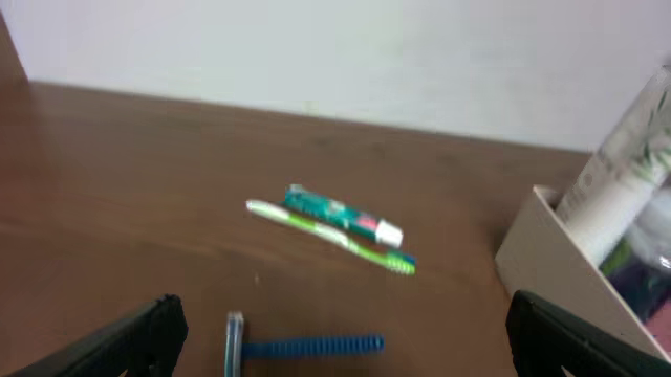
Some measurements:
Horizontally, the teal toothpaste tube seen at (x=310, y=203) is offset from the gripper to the left.
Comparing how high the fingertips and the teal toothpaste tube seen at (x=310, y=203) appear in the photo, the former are lower.
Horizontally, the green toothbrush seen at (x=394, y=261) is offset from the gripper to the right.
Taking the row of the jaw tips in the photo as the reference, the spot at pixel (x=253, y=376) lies below it.
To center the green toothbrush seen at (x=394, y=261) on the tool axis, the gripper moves 5.4 centimeters right and 13.4 centimeters down.
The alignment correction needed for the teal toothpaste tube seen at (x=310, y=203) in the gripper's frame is 3.0 centimeters left and 10.7 centimeters down.
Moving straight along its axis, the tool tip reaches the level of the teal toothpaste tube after 26.0 centimeters.
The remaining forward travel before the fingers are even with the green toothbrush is 19.3 centimeters.
